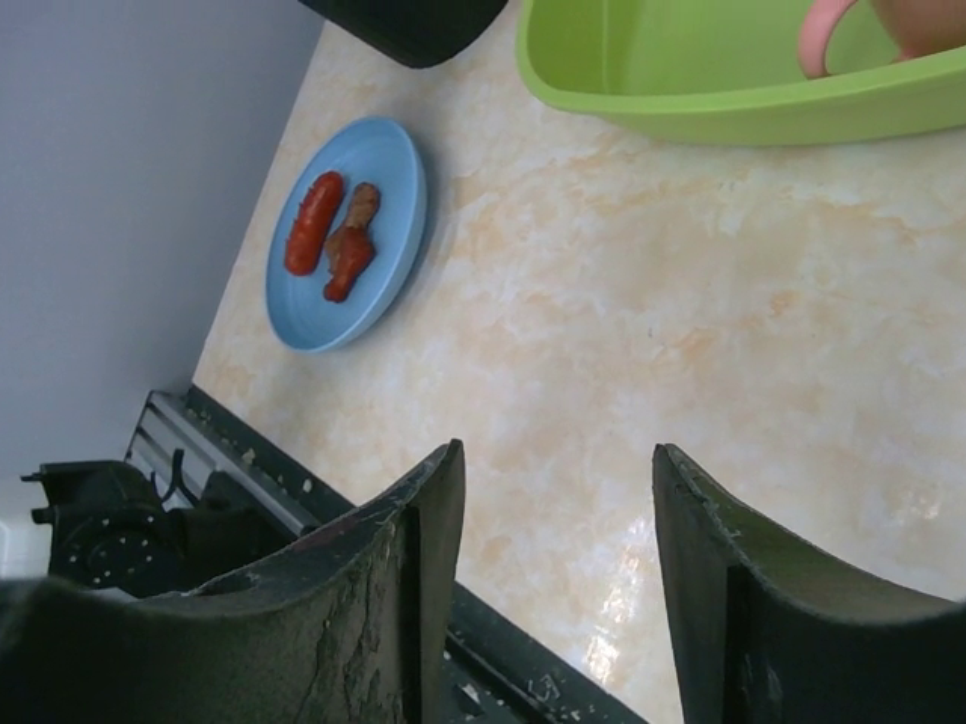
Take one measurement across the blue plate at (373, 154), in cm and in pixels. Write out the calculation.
Physical size ≈ 19.7 cm
Opposite edges: (300, 350), (395, 122)
Size in the image = sqrt((395 - 300)^2 + (350 - 122)^2) = 247 px
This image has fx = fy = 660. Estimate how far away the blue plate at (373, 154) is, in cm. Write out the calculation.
Distance from the camera = focal length * physical size / size in the image = 660 * 19.7 / 247 = 52.6 cm
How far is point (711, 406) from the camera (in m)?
0.323
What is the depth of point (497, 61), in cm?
49.1
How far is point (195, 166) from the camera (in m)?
0.694
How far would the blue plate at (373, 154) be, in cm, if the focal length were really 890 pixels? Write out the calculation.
Distance from the camera = focal length * physical size / size in the image = 890 * 19.7 / 247 = 71.0 cm
